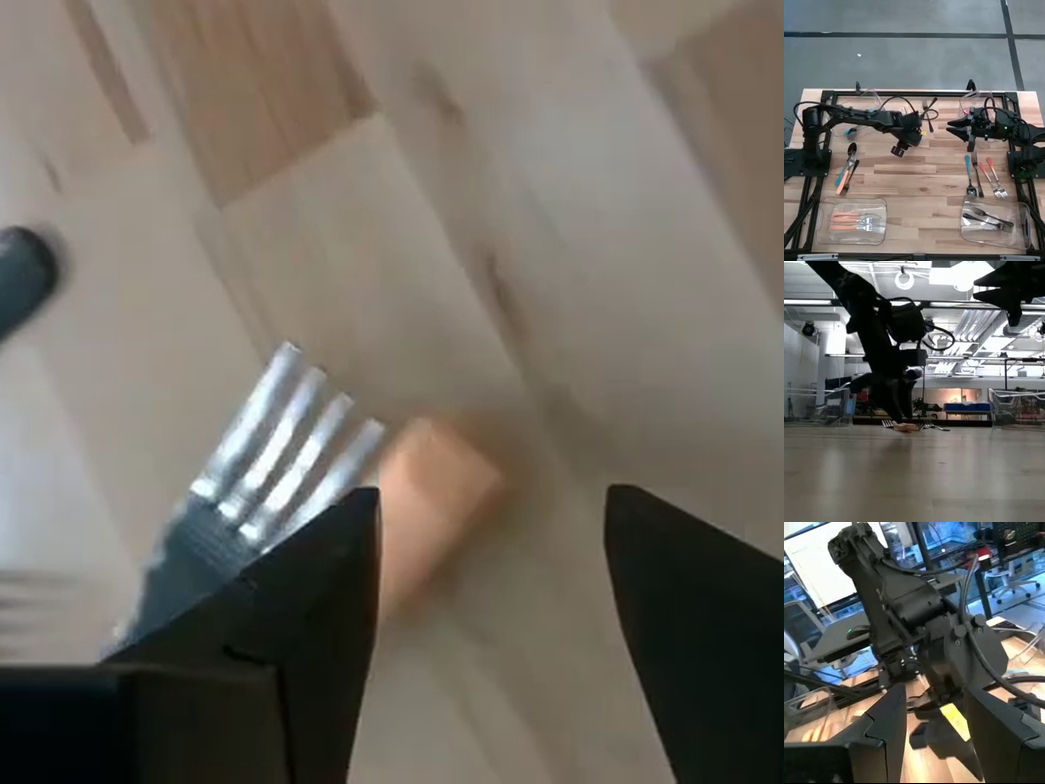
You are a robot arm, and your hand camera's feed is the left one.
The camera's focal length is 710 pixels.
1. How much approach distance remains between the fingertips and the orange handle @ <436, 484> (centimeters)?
1.2 cm
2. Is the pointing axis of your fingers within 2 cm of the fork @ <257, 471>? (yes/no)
no
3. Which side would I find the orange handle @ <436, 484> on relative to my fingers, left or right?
left
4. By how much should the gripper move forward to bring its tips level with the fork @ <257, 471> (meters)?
0.031 m
